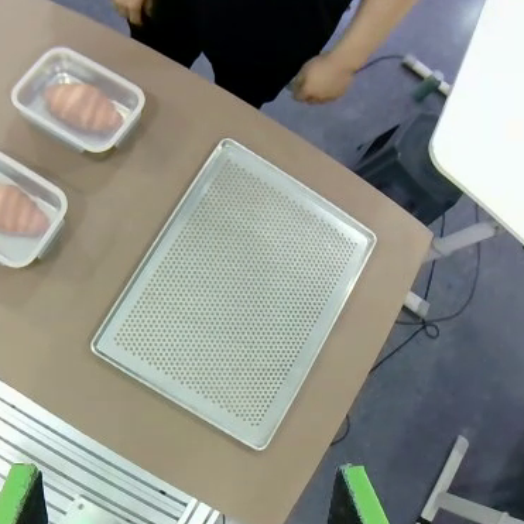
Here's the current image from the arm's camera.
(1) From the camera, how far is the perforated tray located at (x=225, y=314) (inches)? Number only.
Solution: 30.6
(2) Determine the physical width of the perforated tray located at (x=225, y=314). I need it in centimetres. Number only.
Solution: 30.1
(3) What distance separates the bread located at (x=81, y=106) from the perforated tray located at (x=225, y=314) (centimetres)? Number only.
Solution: 41.0
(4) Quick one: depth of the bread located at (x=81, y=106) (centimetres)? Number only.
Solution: 76.6
